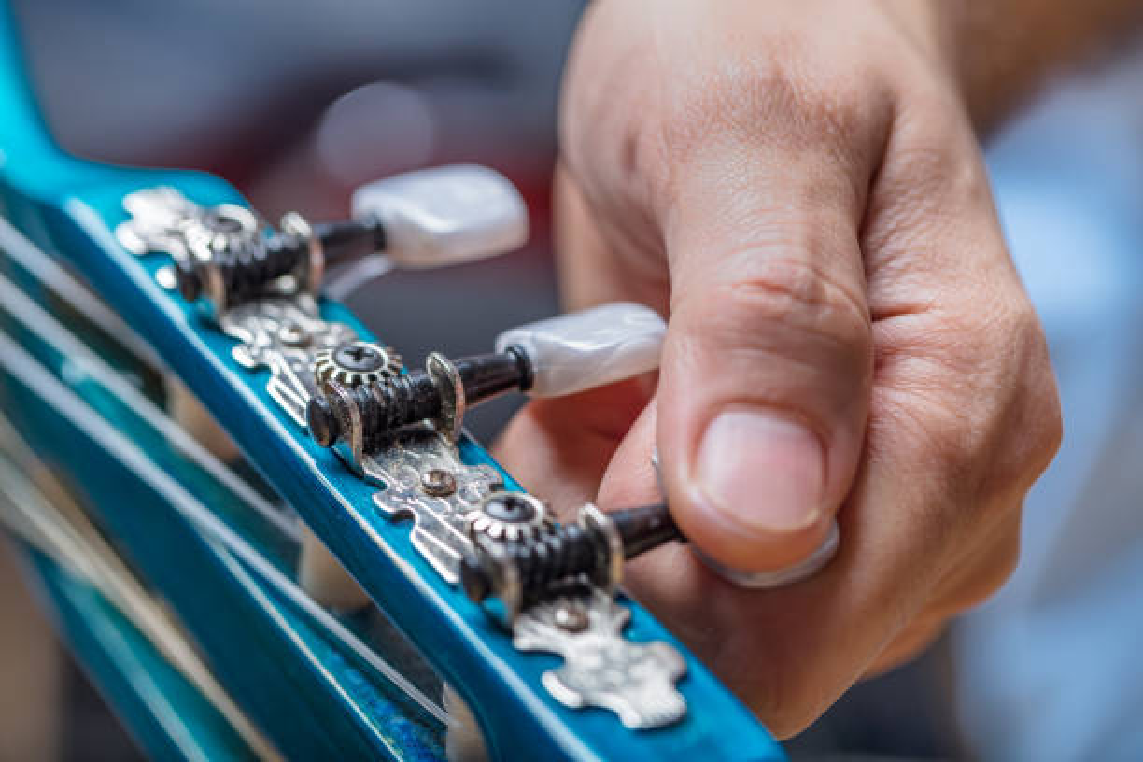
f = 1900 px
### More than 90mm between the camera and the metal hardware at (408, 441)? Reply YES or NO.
YES

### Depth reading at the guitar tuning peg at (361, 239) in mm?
268

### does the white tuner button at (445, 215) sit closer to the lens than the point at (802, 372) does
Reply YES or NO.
NO

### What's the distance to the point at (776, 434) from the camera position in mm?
220

